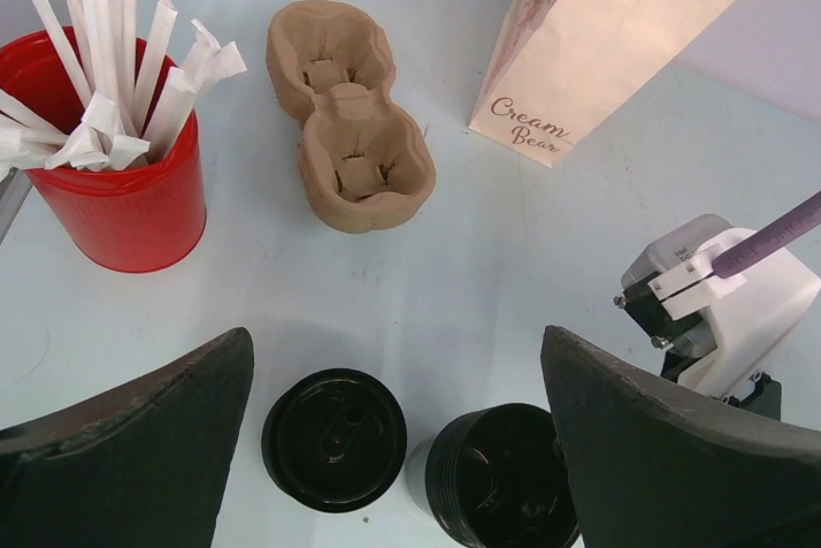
Express the black lid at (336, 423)'s location in a fingertip-centered frame whose axes match the camera (x forward, y left, z up). Units: cm.
(18.6, 4.3, -8.1)
Using the camera's axis convention (x forward, y left, z up), give the vector in cm that goes from the gripper's fingertips to the red cup.
(15.8, 16.9, 5.9)
Give the brown pulp cup carrier's location relative to the fingertip point as (x, y, z) in cm; axes follow the camera with x forward, y left, z up.
(30.8, 3.0, 12.0)
